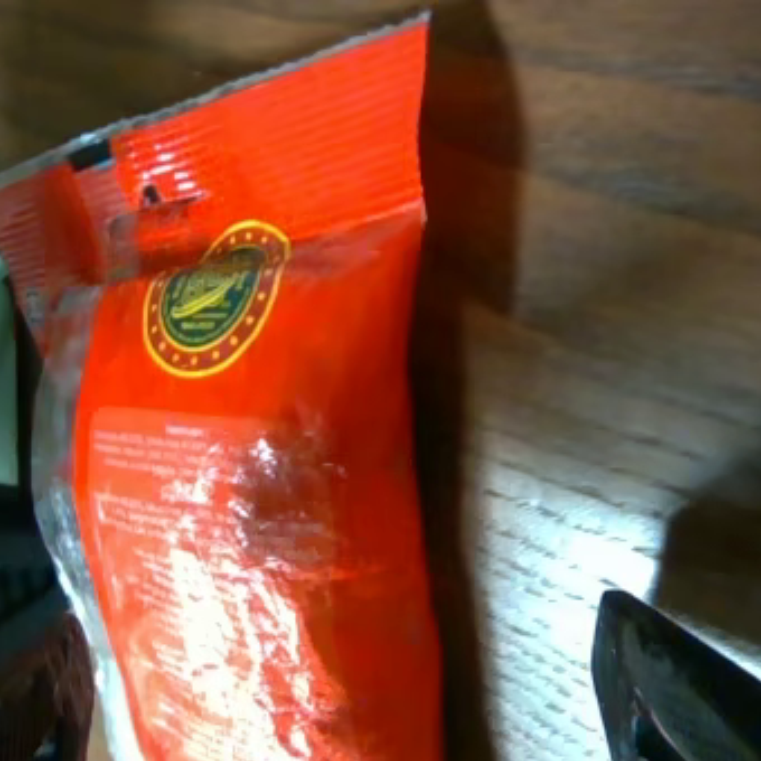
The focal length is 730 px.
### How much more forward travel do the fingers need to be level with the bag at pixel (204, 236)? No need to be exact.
7 cm

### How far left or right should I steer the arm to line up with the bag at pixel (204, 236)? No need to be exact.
2 cm left

